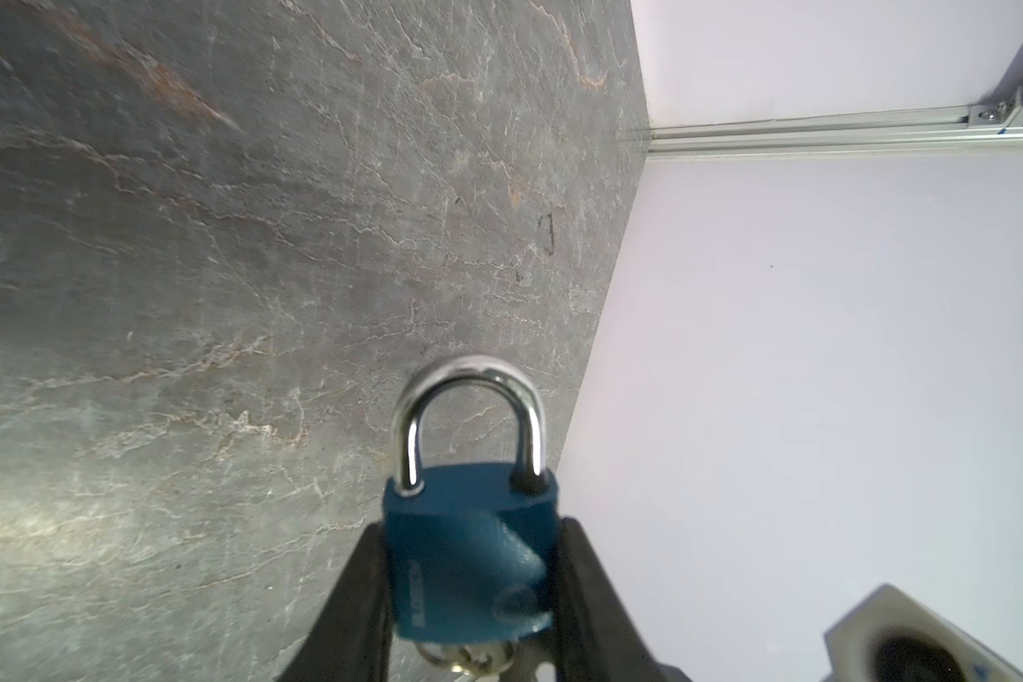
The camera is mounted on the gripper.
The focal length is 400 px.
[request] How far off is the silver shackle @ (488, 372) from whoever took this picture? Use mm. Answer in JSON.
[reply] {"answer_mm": 78}
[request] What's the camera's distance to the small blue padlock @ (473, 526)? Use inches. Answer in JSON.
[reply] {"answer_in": 3.1}
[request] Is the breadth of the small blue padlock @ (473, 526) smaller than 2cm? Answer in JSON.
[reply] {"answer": false}
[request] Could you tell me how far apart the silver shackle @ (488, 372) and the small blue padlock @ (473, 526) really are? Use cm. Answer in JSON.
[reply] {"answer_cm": 2.8}
